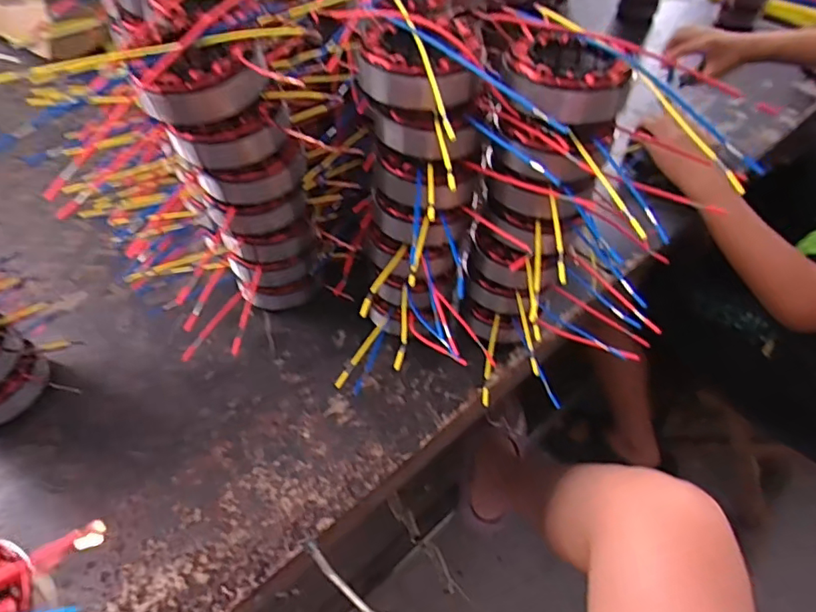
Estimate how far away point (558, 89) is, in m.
0.34
